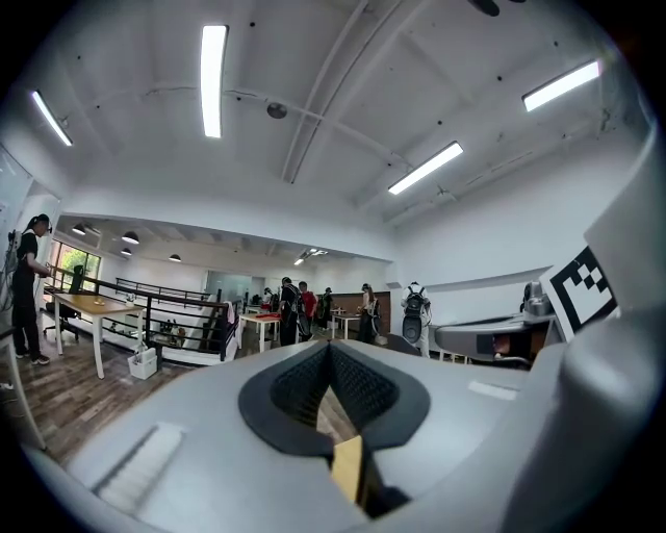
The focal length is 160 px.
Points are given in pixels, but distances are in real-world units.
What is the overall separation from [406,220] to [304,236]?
2.906 m

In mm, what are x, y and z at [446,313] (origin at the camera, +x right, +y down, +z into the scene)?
(2522, 1063, 2920)

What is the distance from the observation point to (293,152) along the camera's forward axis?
2.443m

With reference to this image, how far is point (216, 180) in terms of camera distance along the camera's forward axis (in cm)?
237.6

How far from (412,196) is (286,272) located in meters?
5.054

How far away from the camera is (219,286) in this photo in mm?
5311

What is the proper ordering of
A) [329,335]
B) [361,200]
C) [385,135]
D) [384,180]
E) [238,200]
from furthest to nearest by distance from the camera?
[329,335]
[361,200]
[384,180]
[238,200]
[385,135]

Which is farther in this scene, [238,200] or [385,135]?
[238,200]

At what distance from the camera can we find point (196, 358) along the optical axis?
1813 millimetres

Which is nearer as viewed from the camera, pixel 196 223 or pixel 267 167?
pixel 196 223

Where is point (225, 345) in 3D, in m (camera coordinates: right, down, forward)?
(-1.669, 1.258, 2.052)

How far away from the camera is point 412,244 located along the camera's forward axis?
3840mm

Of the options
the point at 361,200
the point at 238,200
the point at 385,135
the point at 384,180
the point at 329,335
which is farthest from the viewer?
the point at 329,335

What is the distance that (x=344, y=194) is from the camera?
11.645 feet

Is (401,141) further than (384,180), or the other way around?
(384,180)

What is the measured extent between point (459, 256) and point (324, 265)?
493.7 centimetres

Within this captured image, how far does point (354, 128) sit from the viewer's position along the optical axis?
193.9 cm

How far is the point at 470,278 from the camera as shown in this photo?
2.554 m

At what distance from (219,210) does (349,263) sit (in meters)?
5.087

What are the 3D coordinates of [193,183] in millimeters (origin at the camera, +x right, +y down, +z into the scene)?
(-2549, -1507, 2152)

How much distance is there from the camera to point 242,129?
192.8cm

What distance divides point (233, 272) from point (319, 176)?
4.810m

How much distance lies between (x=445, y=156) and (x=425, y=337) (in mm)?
3006
